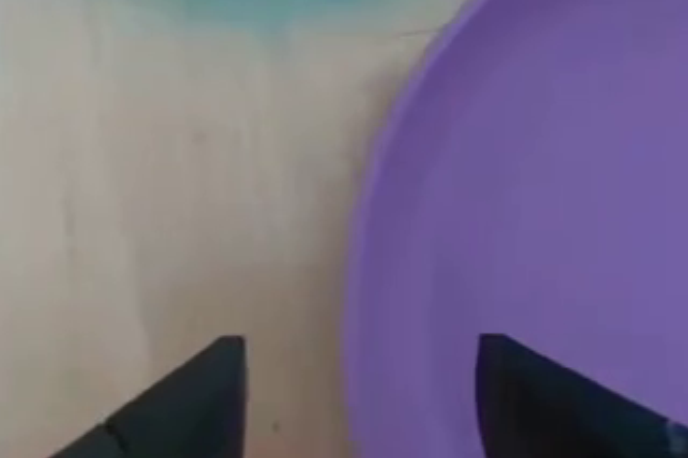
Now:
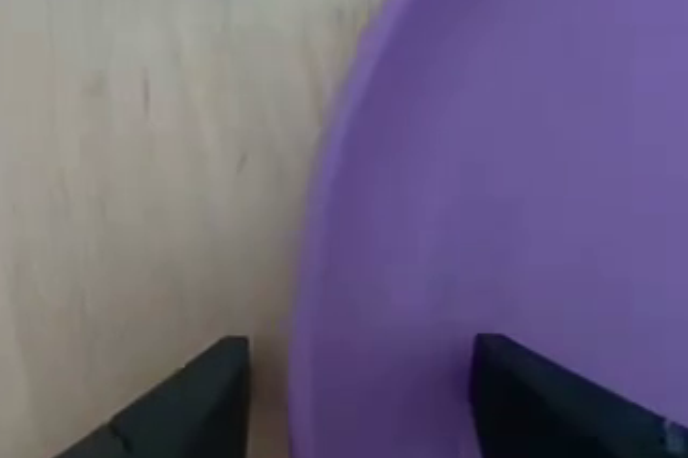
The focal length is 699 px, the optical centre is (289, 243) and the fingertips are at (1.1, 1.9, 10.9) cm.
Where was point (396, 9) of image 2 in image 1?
[408, 92]
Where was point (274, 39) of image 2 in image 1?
[324, 105]
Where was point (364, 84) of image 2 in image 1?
[385, 143]
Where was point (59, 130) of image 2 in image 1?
[174, 168]
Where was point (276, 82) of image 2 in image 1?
[326, 136]
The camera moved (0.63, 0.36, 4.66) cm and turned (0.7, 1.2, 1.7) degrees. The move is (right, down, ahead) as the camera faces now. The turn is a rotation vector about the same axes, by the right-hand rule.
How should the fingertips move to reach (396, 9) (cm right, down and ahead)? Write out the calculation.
In image 1: (408, 92)
Lens distortion: small
With the camera's turn undone = (408, 92) rotated by (-0.7, -1.2, -1.7) degrees = (388, 98)
Shift in y = 98 − 9 = 89 px
Pixels from centre = 98 − 243 = -145 px
Depth = (focal length × move down − pixels from centre × move ahead) / shift = (699 × 0.36 − (-145) × 4.66) / 89 = (251.64 − (-675.7)) / 89 = 927.34 / 89 = 10.4 cm
Right of the camera = (x − centre x) × depth / focal length = (396 − 289) × 10.4 / 699 = 1.6 cm
Down from the camera = (y − centre y) × depth / focal length = (9 − 243) × 10.4 / 699 = -3.5 cm
From the fingertips = (right, down, depth) − fingertips = (1.6, -3.5, 10.4) − (1.1, 1.9, 10.9) = (0.5, -5.4, -0.5) cm
Between the fingers? no
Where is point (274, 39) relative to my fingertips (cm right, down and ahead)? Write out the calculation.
In image 1: (324, 105)
Lens distortion: small
With the camera's turn undone = (324, 105) rotated by (-0.7, -1.2, -1.7) degrees = (305, 113)
Shift in y = 113 − 39 = 74 px
Pixels from centre = 113 − 243 = -130 px
Depth = (focal length × move down − pixels from centre × move ahead) / shift = (699 × 0.36 − (-130) × 4.66) / 74 = (251.64 − (-605.8)) / 74 = 857.44 / 74 = 11.6 cm
Right of the camera = (x − centre x) × depth / focal length = (274 − 289) × 11.6 / 699 = -0.2 cm
Down from the camera = (y − centre y) × depth / focal length = (39 − 243) × 11.6 / 699 = -3.4 cm
From the fingertips = (right, down, depth) − fingertips = (-0.2, -3.4, 11.6) − (1.1, 1.9, 10.9) = (-1.3, -5.3, 0.7) cm
Between the fingers? no
